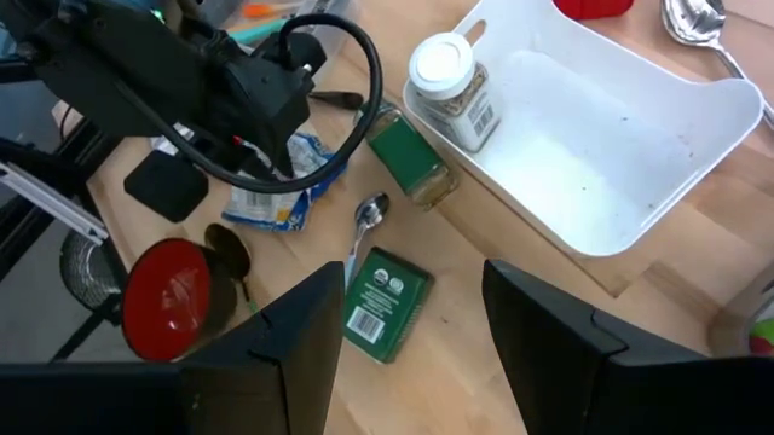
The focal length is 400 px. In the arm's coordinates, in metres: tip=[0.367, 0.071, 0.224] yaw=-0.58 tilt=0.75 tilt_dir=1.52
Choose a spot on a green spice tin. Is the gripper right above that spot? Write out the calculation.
Green spice tin: at (385, 306)
Going straight down, the gripper lands at: (523, 310)
Offset right in the image ≈ -0.105 m
Offset up in the image ≈ 0.003 m
Image right, in the arm's axes = (cos(yaw), sin(yaw)) = (cos(-0.58), sin(-0.58)) = (0.836, -0.548)
Image up, in the arm's axes = (-sin(yaw), cos(yaw)) = (0.548, 0.836)
Move = offset right · image right + offset up · image up = -0.105 · (0.836, -0.548) + 0.003 · (0.548, 0.836) = (-0.086, 0.060) m
Target = tip + move = (0.367, 0.071) + (-0.086, 0.060) = (0.281, 0.131) m
Length of the move = √((-0.086)² + 0.060²) = 0.105 m
Lined up (within 0.02 m)? 0.105 ≥ 0.02, so no
